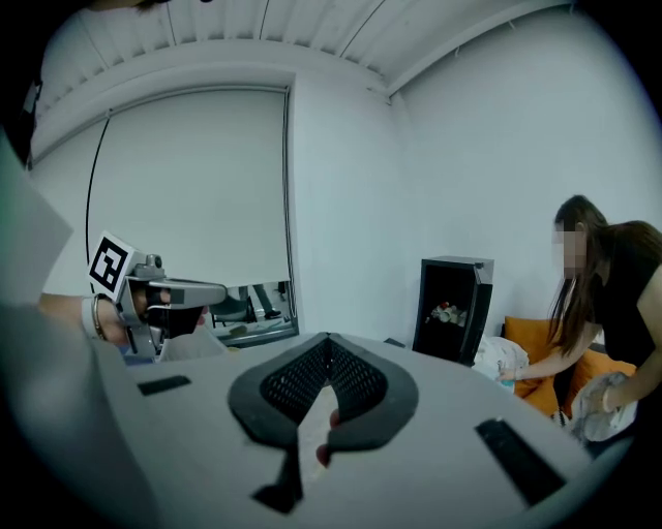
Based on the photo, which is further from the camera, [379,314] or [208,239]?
[379,314]

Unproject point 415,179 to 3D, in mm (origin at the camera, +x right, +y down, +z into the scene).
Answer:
(742, -710, 1193)

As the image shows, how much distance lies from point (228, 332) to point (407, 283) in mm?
1733

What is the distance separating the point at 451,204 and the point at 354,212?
0.762m

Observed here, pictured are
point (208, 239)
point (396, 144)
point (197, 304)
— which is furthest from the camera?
point (396, 144)

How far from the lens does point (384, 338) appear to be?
130.2cm

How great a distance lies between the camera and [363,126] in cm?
108.3

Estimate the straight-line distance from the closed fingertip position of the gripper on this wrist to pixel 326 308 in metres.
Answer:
0.986

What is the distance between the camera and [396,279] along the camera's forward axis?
51.53 inches

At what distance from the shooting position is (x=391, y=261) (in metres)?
1.271

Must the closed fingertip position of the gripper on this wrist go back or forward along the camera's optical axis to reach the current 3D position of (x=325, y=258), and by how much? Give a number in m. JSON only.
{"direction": "forward", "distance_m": 0.918}

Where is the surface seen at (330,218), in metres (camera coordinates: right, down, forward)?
(-0.006, -0.274, 1.021)

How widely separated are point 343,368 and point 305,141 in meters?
1.218

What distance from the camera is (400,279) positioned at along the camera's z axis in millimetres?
1330

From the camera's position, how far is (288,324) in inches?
53.37

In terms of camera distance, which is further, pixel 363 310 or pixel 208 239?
pixel 363 310

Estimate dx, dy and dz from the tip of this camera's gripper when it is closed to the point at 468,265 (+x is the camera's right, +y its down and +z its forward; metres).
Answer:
(0.733, -0.023, 0.566)

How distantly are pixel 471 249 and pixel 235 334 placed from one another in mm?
2036

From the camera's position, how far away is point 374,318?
1.238m

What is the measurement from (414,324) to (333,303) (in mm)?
863

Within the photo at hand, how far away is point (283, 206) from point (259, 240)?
298 mm

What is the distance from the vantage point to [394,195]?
1243 millimetres

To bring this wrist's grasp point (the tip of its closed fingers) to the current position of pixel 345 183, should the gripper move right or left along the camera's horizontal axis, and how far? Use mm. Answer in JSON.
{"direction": "right", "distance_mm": 112}

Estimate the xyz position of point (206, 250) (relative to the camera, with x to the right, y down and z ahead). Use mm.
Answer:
(-823, -58, 866)

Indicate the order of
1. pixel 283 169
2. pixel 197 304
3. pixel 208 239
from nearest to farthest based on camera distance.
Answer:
1. pixel 197 304
2. pixel 208 239
3. pixel 283 169

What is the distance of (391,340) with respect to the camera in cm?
131.4
